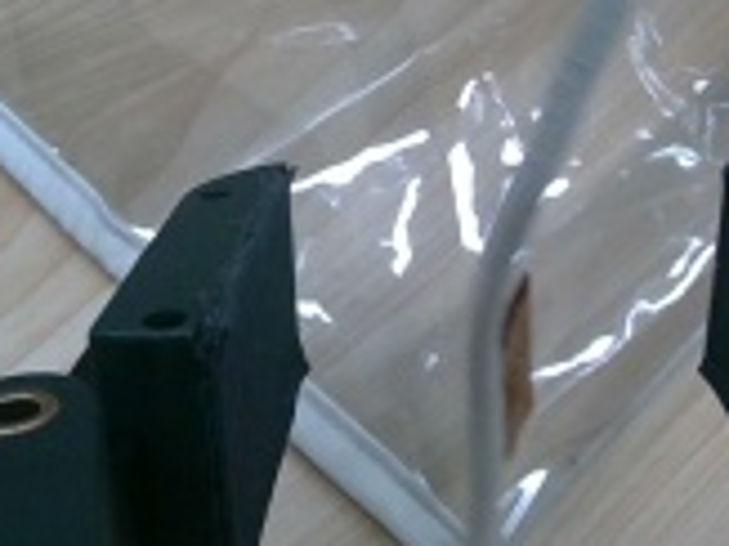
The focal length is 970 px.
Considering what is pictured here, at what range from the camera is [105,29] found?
251 millimetres

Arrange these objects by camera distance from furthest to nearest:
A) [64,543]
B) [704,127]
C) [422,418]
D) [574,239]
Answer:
[704,127]
[574,239]
[422,418]
[64,543]

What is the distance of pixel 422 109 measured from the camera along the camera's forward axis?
0.24 meters

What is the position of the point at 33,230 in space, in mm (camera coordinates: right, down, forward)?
(-71, -9, 216)

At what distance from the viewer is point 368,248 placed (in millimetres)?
217

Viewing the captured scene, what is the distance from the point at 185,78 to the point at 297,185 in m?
0.04

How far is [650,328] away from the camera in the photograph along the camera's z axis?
0.21 metres

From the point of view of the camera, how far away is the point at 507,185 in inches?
8.99

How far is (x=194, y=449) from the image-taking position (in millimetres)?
82

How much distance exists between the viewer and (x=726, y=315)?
104mm

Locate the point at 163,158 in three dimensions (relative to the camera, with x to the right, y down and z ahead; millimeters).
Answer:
(-46, -26, 229)

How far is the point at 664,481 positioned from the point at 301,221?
0.314 ft

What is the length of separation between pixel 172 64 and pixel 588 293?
11.6cm

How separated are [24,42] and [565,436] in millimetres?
162

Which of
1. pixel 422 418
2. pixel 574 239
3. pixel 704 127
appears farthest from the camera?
pixel 704 127

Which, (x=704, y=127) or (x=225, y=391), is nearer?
(x=225, y=391)

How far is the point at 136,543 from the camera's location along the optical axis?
3.35 inches

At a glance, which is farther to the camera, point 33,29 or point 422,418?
point 33,29

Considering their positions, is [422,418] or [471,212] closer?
[422,418]

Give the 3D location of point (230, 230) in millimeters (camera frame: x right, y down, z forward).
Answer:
(-13, -4, 98)

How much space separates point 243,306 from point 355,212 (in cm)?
13.5

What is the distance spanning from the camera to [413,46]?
252 mm
